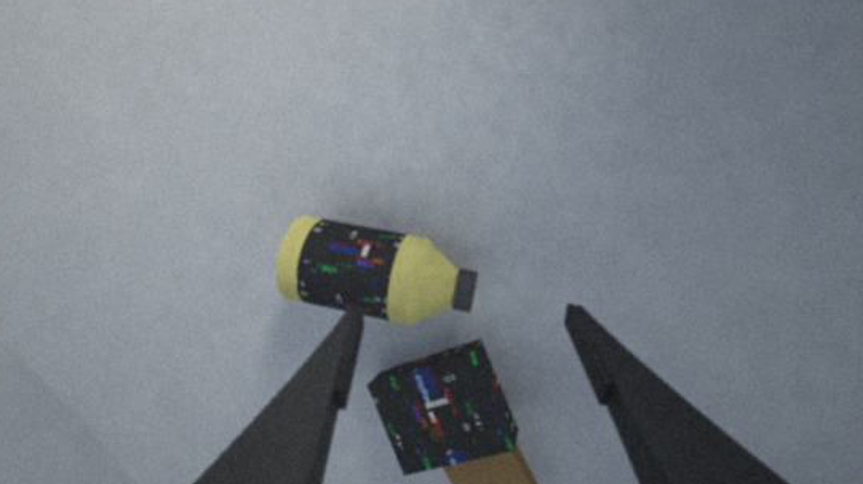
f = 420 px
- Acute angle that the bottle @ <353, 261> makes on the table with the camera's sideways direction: 7 deg
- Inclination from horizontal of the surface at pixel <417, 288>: 39 deg
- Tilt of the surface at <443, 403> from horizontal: 14 deg
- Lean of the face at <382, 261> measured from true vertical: 48 deg
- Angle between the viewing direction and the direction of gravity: 23 deg
